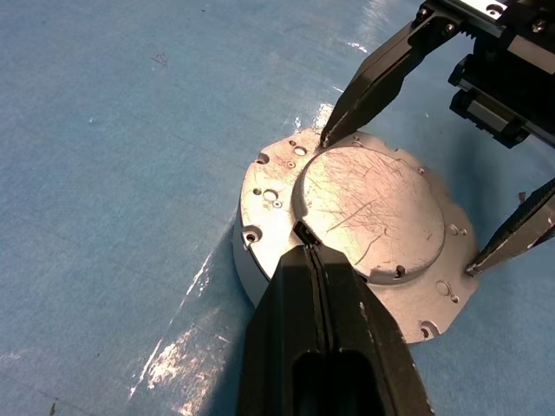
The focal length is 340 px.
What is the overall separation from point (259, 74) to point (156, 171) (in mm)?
96

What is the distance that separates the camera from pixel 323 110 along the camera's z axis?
0.681ft

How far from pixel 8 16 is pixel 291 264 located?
223 mm

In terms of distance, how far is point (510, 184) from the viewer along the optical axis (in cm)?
21.3

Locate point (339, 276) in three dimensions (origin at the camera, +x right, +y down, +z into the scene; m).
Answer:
(0.014, 0.015, 0.077)

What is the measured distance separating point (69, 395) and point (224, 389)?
4.8 centimetres

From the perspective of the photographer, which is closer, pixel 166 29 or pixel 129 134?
pixel 129 134

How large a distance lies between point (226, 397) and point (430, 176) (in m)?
0.115

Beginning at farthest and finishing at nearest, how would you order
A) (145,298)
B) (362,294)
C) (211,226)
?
(211,226)
(145,298)
(362,294)

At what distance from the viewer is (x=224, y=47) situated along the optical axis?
217 mm

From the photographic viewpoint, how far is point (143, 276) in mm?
130

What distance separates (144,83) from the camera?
0.182 meters

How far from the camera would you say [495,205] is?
0.199 metres

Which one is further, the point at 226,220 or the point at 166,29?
the point at 166,29

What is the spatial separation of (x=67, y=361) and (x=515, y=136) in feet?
0.632

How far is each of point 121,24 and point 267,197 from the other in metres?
0.166

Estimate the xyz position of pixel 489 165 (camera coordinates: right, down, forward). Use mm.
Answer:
(136, -30, 218)

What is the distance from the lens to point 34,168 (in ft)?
0.469

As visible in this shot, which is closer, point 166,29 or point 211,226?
point 211,226

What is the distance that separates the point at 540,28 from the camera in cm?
11.9

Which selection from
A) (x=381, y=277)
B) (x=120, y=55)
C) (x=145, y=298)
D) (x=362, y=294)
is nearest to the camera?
(x=362, y=294)

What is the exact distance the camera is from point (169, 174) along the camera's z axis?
0.513 ft

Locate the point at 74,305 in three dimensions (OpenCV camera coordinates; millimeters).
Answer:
(-72, 33, 119)
